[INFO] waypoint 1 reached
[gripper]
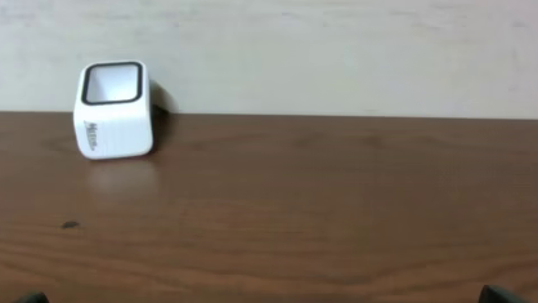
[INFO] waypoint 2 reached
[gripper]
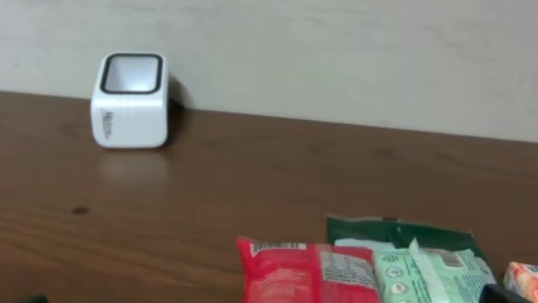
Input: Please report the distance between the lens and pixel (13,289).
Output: 304 mm.
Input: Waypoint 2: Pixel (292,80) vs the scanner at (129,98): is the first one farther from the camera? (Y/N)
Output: Y.
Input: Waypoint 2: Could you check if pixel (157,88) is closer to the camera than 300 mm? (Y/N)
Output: N.
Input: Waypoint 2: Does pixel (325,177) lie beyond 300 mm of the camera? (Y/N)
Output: Y.
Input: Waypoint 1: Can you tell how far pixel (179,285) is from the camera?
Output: 321 mm.
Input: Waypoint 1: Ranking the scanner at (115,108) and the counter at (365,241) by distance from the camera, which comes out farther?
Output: The scanner.
